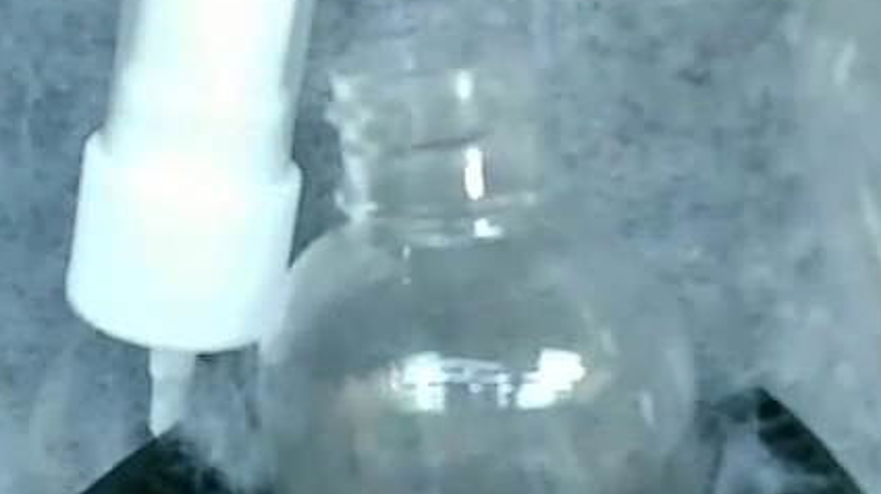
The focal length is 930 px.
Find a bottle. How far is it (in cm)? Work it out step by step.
Position in the image: (481, 382)
Edge pixels: (264, 423), (690, 378)
Span in pixels = √((690 - 264)² + (423 - 378)²) = 428 px
Real span ≈ 4.8 cm
Depth = focal length · real span / span in pixels = 930 · 4.8 / 428 = 10.4 cm
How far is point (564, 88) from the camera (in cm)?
9.9
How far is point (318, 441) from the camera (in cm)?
10.7
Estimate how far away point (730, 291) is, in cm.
10.8
